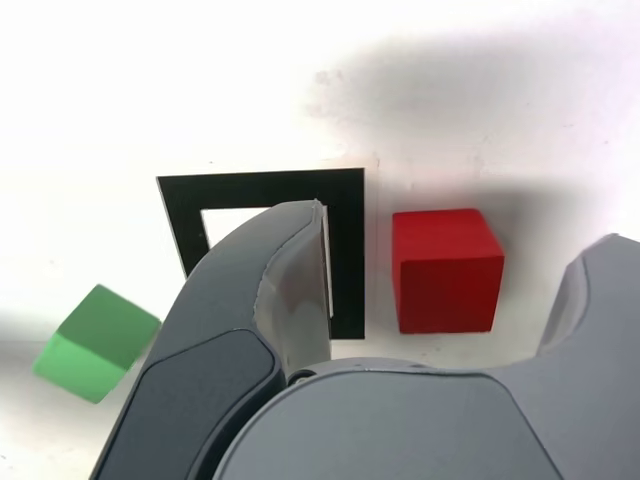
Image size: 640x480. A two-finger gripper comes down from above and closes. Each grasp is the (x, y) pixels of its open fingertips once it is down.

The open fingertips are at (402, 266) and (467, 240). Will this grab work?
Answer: No

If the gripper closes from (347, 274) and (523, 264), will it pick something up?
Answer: Yes

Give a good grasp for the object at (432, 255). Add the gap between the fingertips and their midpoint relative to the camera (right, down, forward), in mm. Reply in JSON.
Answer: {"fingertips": [[351, 286], [529, 216]], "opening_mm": 86, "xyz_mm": [55, 6, 182]}

